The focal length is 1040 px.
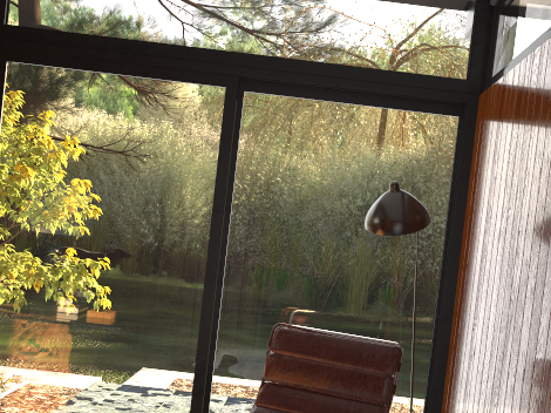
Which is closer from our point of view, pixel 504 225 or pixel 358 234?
pixel 504 225

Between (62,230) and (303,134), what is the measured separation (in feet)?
3.82

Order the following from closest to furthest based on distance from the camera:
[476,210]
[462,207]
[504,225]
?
1. [504,225]
2. [476,210]
3. [462,207]

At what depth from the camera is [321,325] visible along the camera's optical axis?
4726 millimetres

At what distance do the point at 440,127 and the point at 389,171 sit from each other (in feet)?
1.00

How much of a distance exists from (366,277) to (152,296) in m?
0.97

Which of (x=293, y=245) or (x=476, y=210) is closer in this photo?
(x=476, y=210)

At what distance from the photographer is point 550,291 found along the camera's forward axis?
2748 millimetres

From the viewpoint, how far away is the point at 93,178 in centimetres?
474

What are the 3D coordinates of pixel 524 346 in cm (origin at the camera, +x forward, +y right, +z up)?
(299, 73, -41)

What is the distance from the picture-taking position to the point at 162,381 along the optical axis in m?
4.71

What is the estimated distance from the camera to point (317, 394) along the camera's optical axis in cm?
412

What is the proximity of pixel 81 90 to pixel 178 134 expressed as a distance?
473 mm

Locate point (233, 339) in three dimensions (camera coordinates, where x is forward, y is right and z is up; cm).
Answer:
(474, -19, -61)

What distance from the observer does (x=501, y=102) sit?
4.00m

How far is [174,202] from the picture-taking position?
15.5 ft

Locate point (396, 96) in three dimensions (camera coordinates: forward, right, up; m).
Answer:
(4.70, 0.55, 0.49)

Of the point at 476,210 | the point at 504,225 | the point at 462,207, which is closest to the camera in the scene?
the point at 504,225

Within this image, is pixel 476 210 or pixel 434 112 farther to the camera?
pixel 434 112

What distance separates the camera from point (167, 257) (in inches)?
186

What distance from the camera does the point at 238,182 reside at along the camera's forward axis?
187 inches

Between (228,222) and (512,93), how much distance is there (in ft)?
5.06

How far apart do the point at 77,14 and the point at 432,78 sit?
5.26ft
